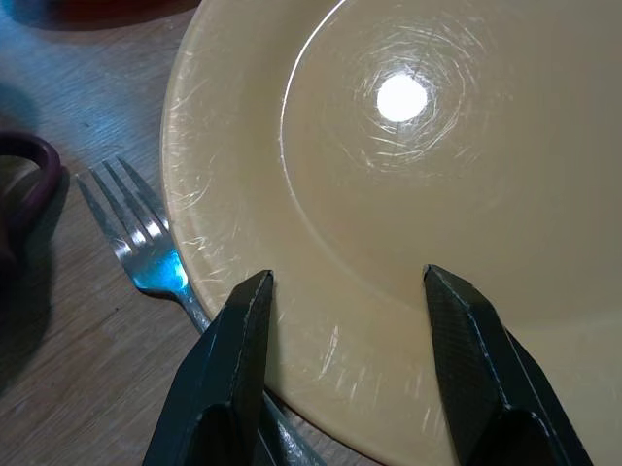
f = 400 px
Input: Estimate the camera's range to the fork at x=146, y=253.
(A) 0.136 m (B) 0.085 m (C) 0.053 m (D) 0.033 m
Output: A
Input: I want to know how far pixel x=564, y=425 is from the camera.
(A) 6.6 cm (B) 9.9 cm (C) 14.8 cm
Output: A
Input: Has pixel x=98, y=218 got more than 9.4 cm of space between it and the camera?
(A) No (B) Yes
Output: B
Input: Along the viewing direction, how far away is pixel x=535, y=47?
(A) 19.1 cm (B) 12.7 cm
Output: B
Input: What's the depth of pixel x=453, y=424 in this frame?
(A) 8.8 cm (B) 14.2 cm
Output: A
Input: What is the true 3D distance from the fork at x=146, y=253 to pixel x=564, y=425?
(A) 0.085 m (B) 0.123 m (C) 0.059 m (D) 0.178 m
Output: B
